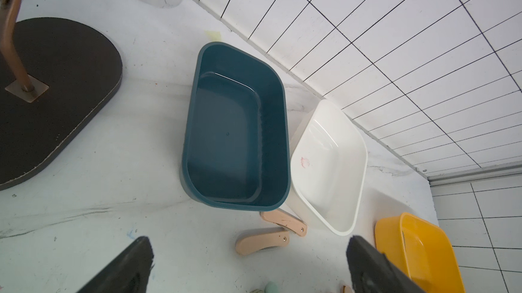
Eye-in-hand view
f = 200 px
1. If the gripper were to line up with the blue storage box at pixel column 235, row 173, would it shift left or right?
Left.
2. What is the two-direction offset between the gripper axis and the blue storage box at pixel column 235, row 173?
0.014 m to the left, then 0.121 m down.
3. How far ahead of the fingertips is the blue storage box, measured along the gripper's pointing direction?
0.206 m.
